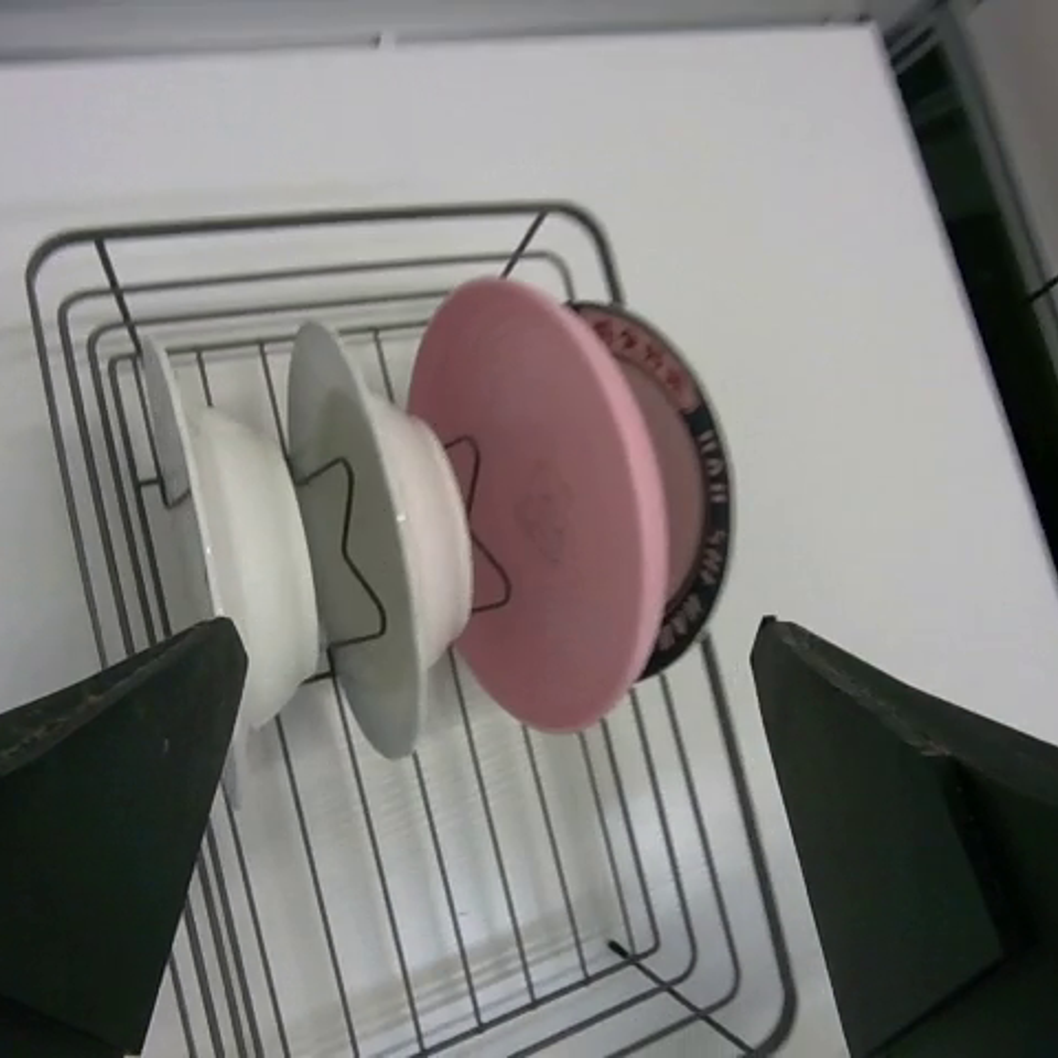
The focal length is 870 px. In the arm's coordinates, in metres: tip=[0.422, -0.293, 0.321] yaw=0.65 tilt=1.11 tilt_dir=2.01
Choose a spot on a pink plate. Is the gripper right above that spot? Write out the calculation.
Pink plate: pixel (512, 375)
Going straight down, the gripper lands at: (283, 680)
Gap right in the picture ≈ 0.070 m
Gap up in the picture ≈ 0.120 m
Picture right, in the arm's axes = (cos(yaw), sin(yaw)) = (cos(0.65), sin(0.65)) = (0.796, 0.605)
Picture up, in the arm's axes = (-sin(yaw), cos(yaw)) = (-0.605, 0.796)
Move = gap right × picture right + gap up × picture up = 0.070 × (0.796, 0.605) + 0.120 × (-0.605, 0.796) = (-0.017, 0.138) m
New position = tip + move = (0.422, -0.293) + (-0.017, 0.138) = (0.405, -0.155) m
Length of the move = √((-0.017)² + 0.138²) = 0.139 m
Lined up (within 0.02 m)? 0.139 ≥ 0.02, so no
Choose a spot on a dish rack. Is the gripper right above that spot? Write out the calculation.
Dish rack: pixel (512, 891)
Going straight down, the gripper lands at: (283, 680)
Gap right in the picture ≈ 0.122 m
Gap up in the picture ≈ -0.110 m
Picture right, in the arm's axes = (cos(yaw), sin(yaw)) = (cos(0.65), sin(0.65)) = (0.796, 0.605)
Picture up, in the arm's axes = (-sin(yaw), cos(yaw)) = (-0.605, 0.796)
Move = gap right × picture right + gap up × picture up = 0.122 × (0.796, 0.605) + (-0.110) × (-0.605, 0.796) = (0.164, -0.014) m
New position = tip + move = (0.422, -0.293) + (0.164, -0.014) = (0.586, -0.307) m
Length of the move = √(0.164² + (-0.014)²) = 0.165 m
Lined up (within 0.02 m)? 0.165 ≥ 0.02, so no
